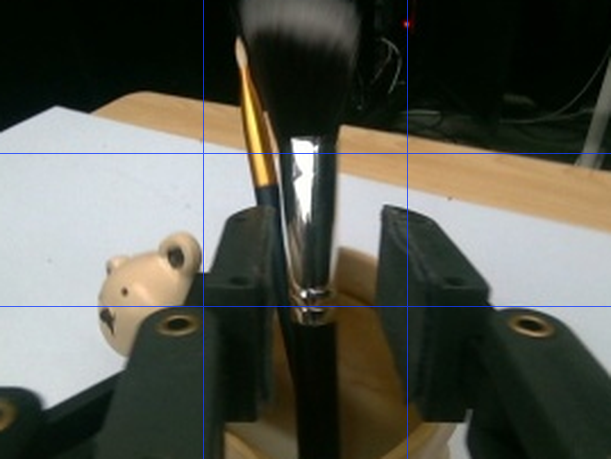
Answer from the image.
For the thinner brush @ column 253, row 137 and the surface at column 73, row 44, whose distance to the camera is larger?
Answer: The surface at column 73, row 44
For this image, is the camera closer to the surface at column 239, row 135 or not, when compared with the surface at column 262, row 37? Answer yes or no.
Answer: No
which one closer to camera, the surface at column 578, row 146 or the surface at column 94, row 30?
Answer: The surface at column 94, row 30
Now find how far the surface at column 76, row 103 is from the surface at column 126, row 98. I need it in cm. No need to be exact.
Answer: About 83 cm
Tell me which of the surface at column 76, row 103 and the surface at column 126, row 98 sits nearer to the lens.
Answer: The surface at column 126, row 98
